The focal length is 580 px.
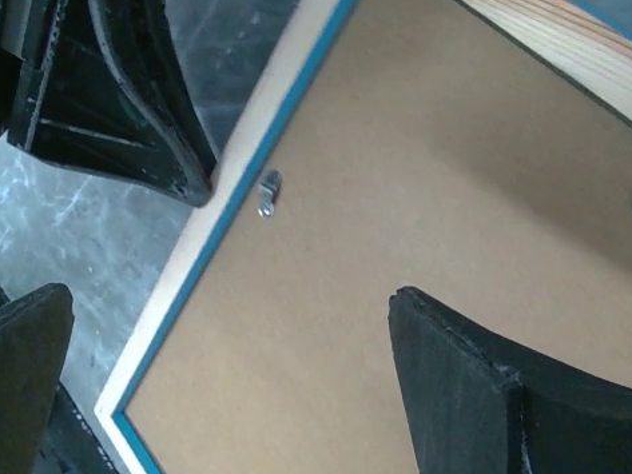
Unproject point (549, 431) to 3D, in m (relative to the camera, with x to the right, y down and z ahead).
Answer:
(0.028, 0.024, 0.074)

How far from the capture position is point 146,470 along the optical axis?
13.71 inches

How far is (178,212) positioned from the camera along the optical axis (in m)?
0.307

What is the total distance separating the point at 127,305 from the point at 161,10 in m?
0.198

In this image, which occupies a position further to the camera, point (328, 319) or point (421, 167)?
point (328, 319)

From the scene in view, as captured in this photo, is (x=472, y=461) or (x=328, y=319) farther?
(x=328, y=319)

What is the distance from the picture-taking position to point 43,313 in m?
0.125

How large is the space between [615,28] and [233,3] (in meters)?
0.154

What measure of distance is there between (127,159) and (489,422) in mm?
199

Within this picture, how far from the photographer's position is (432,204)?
21.8 centimetres

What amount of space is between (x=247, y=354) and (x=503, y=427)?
0.714ft

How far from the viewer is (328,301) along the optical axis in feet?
0.839

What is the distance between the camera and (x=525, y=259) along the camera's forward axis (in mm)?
202

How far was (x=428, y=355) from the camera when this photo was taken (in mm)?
121

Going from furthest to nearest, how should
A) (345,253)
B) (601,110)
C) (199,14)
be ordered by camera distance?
1. (199,14)
2. (345,253)
3. (601,110)

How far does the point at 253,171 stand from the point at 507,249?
0.361ft

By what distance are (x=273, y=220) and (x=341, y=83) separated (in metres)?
0.070

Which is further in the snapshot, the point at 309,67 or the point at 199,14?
the point at 199,14

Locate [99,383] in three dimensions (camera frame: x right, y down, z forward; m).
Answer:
(-0.153, 0.103, 0.395)

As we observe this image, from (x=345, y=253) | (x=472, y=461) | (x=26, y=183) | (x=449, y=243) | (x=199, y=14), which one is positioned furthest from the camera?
(x=26, y=183)

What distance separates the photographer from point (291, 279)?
0.266 m

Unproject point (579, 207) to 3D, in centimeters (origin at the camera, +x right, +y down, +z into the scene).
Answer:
(8.1, -0.9, 18.9)

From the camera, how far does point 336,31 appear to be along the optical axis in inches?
8.74
